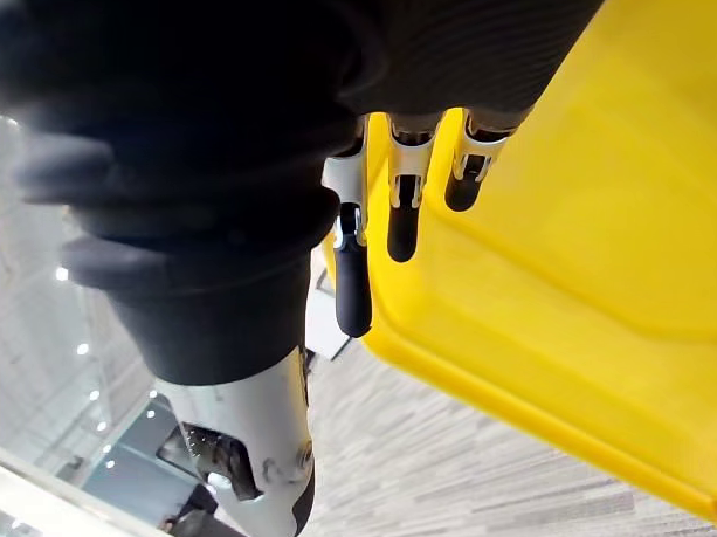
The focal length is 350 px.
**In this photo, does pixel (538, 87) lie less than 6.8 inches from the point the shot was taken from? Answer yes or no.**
Yes.

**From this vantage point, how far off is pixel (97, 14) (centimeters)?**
Roughly 3.7 centimeters.

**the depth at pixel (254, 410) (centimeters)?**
Roughly 6.9 centimeters.

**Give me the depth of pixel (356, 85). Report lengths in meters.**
Roughly 0.056 meters.

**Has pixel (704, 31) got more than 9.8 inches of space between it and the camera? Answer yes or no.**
No.

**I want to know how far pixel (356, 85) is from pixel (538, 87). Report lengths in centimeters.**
Roughly 5.2 centimeters.

